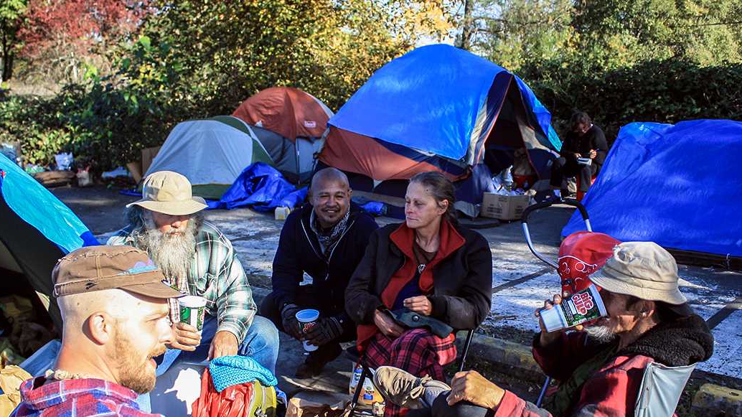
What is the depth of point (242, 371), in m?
3.145
